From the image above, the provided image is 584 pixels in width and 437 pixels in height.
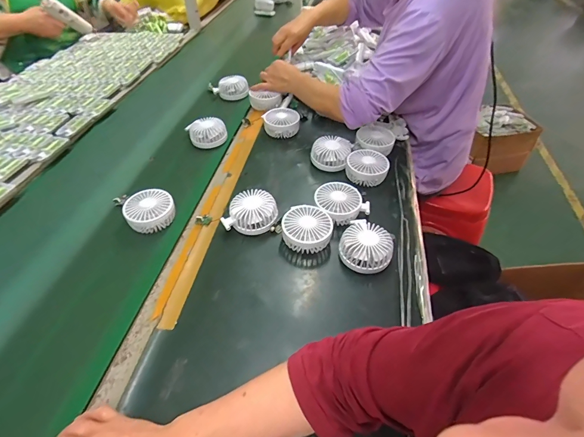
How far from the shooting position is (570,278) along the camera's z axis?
1.021 meters

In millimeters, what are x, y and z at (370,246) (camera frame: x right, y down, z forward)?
(129, 46, 545)

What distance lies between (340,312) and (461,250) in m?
0.459

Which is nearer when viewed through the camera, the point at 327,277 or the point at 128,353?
the point at 128,353

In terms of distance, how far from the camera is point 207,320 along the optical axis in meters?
0.498

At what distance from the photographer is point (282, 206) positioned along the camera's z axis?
0.652 m

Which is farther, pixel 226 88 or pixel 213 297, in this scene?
pixel 226 88

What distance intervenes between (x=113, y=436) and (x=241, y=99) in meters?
0.843

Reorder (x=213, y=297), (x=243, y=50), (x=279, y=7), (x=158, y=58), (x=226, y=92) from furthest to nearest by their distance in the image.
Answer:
(x=279, y=7)
(x=243, y=50)
(x=158, y=58)
(x=226, y=92)
(x=213, y=297)

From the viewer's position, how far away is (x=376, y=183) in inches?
27.98

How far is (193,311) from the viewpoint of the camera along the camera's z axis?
0.507m

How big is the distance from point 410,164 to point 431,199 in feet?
0.992

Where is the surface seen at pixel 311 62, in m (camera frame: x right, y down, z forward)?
(0.059, -0.465, 0.992)

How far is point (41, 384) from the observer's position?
48.2 cm

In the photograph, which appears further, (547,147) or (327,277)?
(547,147)

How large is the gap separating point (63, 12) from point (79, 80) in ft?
1.313

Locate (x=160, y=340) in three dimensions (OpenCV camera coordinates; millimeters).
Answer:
(-187, 174, 469)

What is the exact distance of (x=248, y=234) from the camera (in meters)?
0.607

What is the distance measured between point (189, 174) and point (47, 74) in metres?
0.783

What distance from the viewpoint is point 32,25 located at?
1.206 metres

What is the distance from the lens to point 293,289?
0.541 metres

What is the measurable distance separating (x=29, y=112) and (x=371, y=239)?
0.986 meters

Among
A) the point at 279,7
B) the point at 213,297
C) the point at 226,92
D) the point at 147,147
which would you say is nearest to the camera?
the point at 213,297
